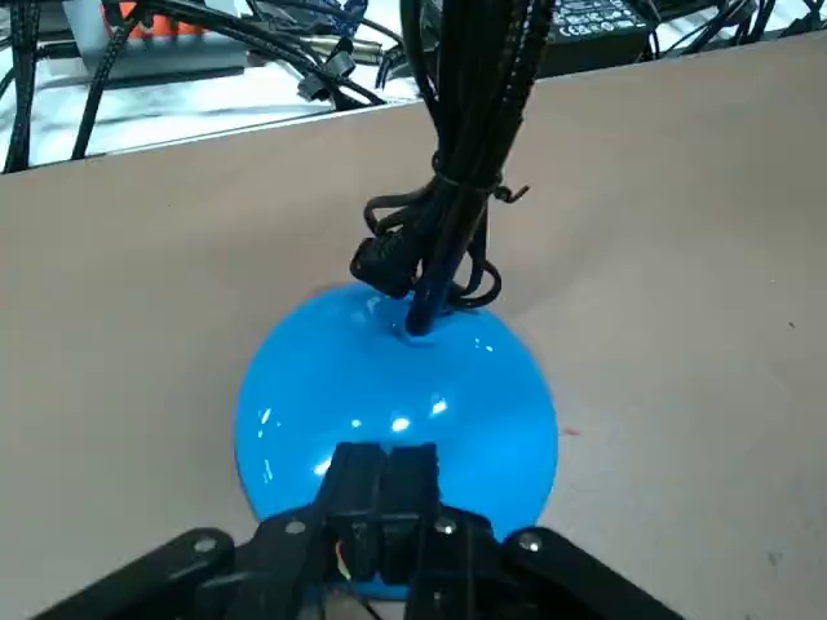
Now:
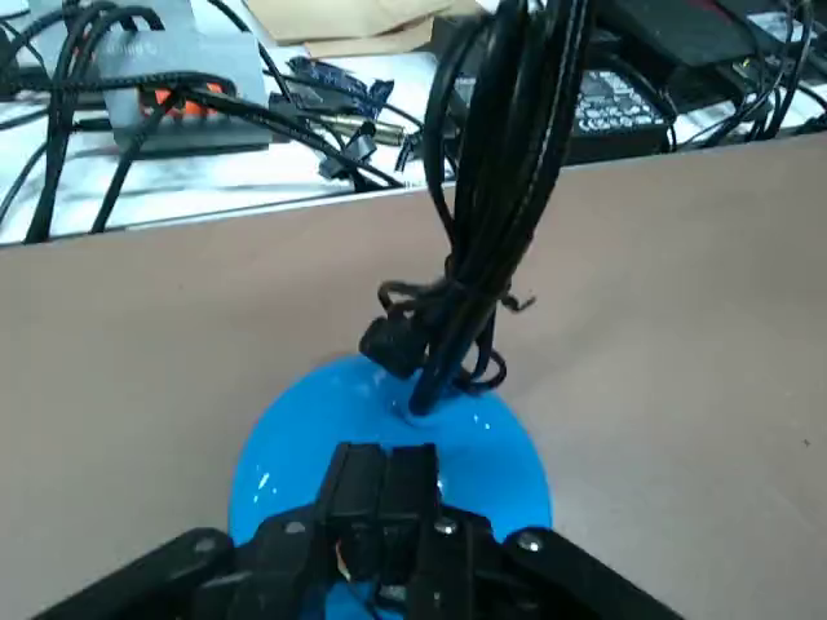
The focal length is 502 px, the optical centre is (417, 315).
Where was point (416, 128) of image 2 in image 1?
[394, 43]
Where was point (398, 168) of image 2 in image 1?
[379, 85]
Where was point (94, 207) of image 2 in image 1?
[71, 136]
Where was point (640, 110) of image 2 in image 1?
[621, 14]
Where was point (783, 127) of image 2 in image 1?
[767, 30]
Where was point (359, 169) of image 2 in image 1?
[340, 87]
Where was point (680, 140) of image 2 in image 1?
[662, 47]
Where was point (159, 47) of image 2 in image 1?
out of view
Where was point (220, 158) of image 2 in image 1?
[195, 83]
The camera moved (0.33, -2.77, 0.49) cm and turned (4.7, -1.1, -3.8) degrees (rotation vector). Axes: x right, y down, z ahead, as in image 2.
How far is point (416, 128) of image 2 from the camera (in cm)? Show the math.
Match in image 1: (394, 43)
Lens distortion: small
Corrected for the turn = (394, 43) rotated by (-4.7, 1.1, 3.8) degrees = (420, 94)
Shift in y = 94 - 128 = -34 px
Pixels from centre = 94 - 315 = -221 px
Depth = (focal length * move down - pixels from centre * move ahead) / shift = (502 * (-2.77) - (-221) * 0.49) / (-34) = (-1390.54 - (-108.29)) / (-34) = -1282.25 / (-34) = 37.7 cm
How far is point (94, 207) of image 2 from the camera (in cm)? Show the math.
Match in image 1: (71, 136)
Lens distortion: small
Corrected for the turn = (71, 136) rotated by (-4.7, 1.1, 3.8) degrees = (105, 162)
Shift in y = 162 - 207 = -45 px
Pixels from centre = 162 - 315 = -153 px
Depth = (focal length * move down - pixels from centre * move ahead) / shift = (502 * (-2.77) - (-153) * 0.49) / (-45) = (-1390.54 - (-74.97)) / (-45) = -1315.57 / (-45) = 29.2 cm
